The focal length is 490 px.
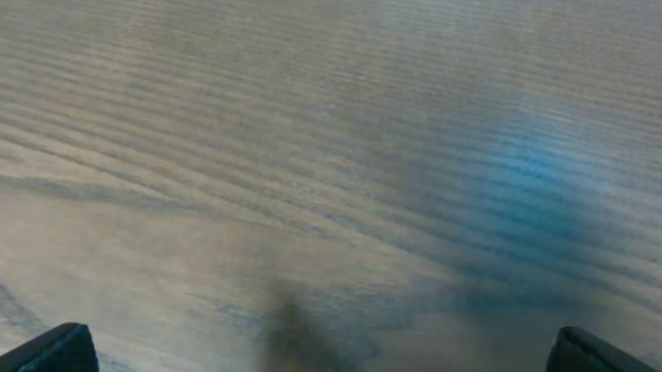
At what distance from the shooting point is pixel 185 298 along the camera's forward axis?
0.616ft

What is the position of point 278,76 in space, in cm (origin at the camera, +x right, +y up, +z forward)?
(-2.5, 5.2, 23.4)

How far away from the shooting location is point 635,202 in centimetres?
19.5

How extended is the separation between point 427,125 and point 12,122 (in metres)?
0.195

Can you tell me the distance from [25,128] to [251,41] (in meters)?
0.116

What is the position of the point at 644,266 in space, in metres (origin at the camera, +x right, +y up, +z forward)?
(0.115, -0.030, 0.184)

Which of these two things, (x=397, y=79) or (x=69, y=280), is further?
(x=397, y=79)

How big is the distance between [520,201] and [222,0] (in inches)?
7.09

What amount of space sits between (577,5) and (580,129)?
7.5 cm

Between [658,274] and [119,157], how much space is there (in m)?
0.222

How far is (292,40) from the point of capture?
24.4 cm

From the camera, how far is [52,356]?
0.265ft

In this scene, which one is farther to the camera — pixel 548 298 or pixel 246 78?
pixel 246 78

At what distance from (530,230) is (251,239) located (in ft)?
0.358

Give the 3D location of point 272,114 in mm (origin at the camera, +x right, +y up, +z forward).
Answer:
(-27, 33, 224)

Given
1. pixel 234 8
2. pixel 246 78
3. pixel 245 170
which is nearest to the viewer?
pixel 245 170

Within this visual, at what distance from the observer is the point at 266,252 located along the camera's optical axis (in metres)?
0.194

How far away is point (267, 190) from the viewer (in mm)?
207

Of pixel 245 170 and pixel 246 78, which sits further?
pixel 246 78

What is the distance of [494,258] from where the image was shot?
18.8 cm

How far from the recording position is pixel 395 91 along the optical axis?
0.742ft

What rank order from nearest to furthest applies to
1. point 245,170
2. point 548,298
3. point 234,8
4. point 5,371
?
point 5,371, point 548,298, point 245,170, point 234,8

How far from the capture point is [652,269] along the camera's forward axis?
0.183 meters
